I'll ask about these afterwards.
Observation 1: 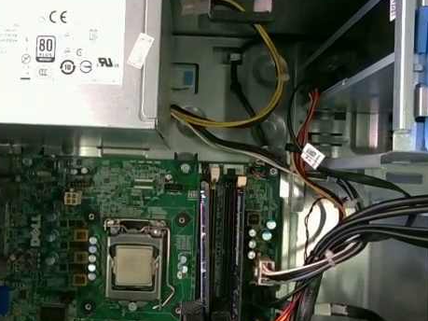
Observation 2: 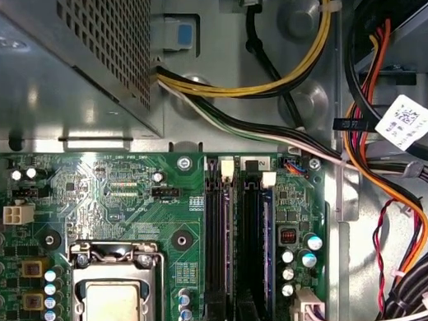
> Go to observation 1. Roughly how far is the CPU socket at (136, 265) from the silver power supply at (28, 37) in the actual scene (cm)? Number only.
19.4
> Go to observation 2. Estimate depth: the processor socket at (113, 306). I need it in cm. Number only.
17.3
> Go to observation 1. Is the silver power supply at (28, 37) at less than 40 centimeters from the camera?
Yes
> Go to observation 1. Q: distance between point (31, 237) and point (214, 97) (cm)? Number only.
19.3
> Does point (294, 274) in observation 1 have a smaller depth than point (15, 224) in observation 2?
No
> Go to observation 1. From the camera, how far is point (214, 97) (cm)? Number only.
31.9
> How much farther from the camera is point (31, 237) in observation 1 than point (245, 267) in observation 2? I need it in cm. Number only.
12.2
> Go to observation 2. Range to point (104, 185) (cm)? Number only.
18.2
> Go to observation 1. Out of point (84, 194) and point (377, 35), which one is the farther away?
point (84, 194)
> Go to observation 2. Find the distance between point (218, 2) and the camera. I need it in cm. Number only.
19.9
